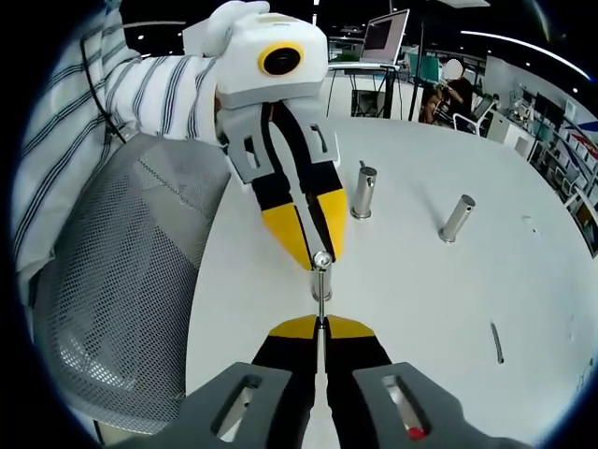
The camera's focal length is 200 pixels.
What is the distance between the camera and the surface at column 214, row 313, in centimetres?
The camera is 16.8 cm from the surface at column 214, row 313.
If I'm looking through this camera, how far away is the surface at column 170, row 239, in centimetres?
It's 21.6 cm away.
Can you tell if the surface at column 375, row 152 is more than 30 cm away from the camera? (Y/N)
Y.
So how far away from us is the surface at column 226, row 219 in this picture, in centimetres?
Close to 25.3 cm.
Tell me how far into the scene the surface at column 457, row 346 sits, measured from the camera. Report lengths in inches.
I'd estimate 5.1 in.
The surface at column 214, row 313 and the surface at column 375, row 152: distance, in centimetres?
It comes to 37.6 cm.
